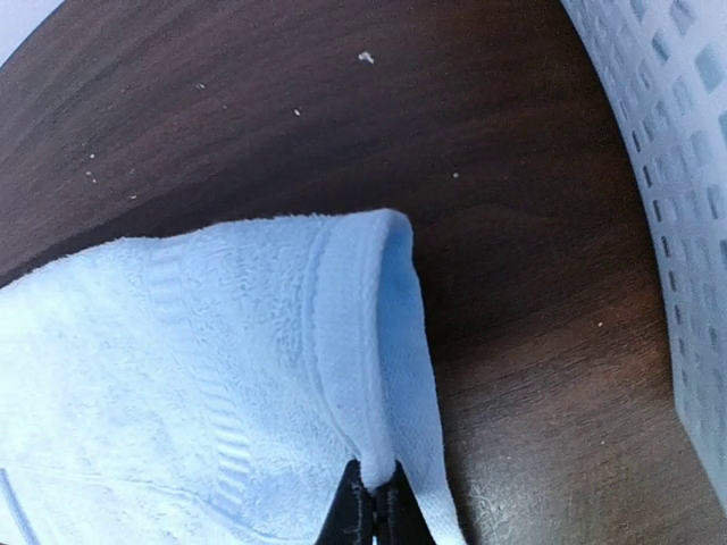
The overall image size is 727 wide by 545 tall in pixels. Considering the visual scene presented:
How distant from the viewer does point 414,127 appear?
123 millimetres

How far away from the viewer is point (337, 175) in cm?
12.8

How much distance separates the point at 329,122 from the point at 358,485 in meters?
0.112

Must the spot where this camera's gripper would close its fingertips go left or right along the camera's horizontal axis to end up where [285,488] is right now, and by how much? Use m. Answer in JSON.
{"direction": "left", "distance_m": 0.033}

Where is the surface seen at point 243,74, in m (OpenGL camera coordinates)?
(-0.049, 0.077, -0.133)

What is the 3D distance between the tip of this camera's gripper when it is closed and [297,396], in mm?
35

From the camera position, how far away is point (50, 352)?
0.145 metres

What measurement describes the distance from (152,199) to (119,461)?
4.95 inches

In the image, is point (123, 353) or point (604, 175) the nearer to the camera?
point (604, 175)

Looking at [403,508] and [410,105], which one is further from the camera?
[410,105]

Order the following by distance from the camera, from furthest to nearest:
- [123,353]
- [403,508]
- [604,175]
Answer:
1. [123,353]
2. [604,175]
3. [403,508]

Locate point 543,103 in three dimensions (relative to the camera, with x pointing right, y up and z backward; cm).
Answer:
(6.0, 5.7, -11.5)

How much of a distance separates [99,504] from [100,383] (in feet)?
0.283

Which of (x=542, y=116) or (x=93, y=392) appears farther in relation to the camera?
(x=93, y=392)

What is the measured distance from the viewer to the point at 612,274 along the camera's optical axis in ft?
0.370

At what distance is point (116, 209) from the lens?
0.475 ft

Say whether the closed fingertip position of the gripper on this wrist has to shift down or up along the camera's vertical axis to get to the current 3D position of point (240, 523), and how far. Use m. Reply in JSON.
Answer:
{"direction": "down", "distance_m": 0.052}

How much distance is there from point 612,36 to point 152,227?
0.172 metres

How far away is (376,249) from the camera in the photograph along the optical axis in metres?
0.093

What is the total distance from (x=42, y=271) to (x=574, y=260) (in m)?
0.231

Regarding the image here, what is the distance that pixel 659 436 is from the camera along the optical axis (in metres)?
0.109

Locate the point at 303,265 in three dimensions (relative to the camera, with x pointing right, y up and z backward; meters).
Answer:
(-0.017, 0.001, -0.102)

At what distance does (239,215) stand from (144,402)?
0.290 ft

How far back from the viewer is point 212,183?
13.6 cm

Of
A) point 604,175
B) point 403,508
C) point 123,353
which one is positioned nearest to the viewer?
point 403,508

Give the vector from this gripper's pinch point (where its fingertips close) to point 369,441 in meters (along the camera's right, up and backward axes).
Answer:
(-0.001, 0.014, 0.006)

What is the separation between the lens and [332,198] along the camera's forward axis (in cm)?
12.8
